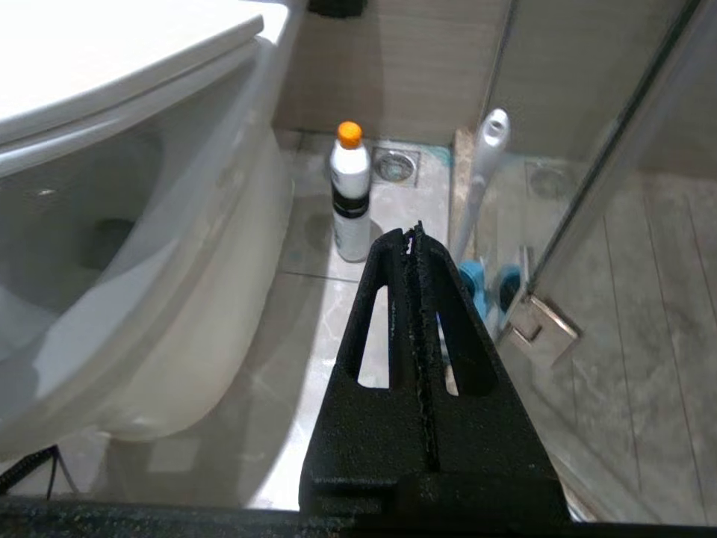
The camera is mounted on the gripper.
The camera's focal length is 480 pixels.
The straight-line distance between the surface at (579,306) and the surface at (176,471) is 606 millimeters.
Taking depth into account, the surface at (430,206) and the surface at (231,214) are 539 millimeters apart.
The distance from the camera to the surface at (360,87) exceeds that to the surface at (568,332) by 518 millimeters.
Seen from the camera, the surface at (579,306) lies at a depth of 426 millimeters.
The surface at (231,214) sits 515 millimeters from the camera.
